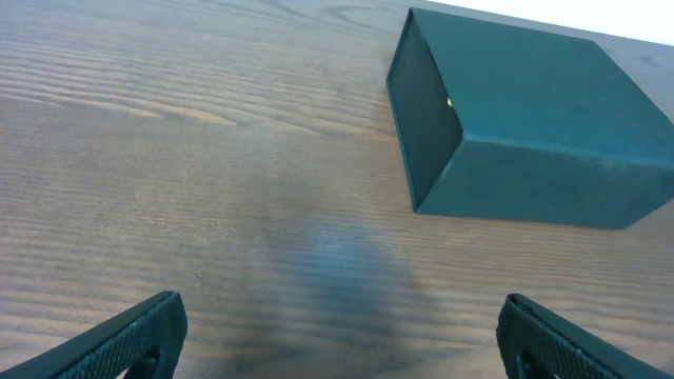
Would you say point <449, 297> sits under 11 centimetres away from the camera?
no
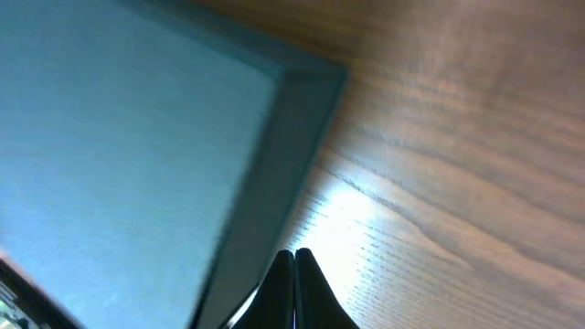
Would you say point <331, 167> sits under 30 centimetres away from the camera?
yes
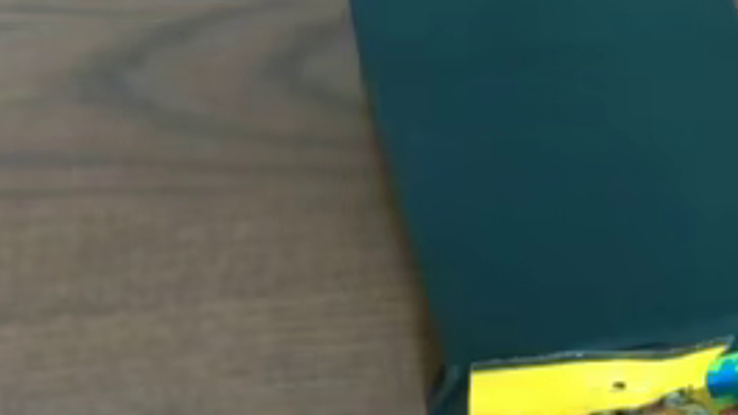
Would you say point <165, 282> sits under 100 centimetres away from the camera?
yes
